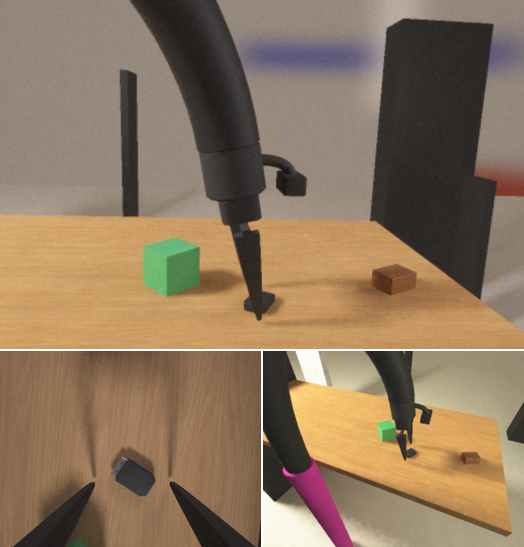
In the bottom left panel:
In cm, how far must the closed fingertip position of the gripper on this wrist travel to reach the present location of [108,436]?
6.2

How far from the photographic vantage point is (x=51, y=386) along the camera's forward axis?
0.144 meters

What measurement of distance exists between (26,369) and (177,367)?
182mm

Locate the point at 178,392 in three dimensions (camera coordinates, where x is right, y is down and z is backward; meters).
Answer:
(0.057, -0.068, -0.142)

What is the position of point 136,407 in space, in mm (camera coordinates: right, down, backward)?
(7, -50, -143)

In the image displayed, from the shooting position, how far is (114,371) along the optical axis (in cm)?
14.3

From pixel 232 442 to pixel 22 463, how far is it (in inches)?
9.97

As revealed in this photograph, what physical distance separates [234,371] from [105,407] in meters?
0.158

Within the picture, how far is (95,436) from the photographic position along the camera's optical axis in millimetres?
144

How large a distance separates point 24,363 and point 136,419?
0.499 ft

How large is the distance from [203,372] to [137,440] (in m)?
0.112

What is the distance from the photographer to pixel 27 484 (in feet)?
0.477

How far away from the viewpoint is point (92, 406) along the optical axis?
144 mm

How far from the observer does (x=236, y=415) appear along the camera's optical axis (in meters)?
0.141

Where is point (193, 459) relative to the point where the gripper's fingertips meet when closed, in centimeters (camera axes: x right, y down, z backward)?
(7.3, -2.7, -0.5)

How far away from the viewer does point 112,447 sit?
144mm

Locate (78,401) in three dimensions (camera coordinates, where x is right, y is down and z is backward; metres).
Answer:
(-0.062, -0.057, -0.144)

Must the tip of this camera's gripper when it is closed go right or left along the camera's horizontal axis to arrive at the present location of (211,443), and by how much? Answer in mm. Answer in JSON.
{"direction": "right", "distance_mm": 94}

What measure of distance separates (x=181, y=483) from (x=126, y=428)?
3.65 inches

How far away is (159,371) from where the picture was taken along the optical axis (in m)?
0.142

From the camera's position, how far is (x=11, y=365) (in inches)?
5.70
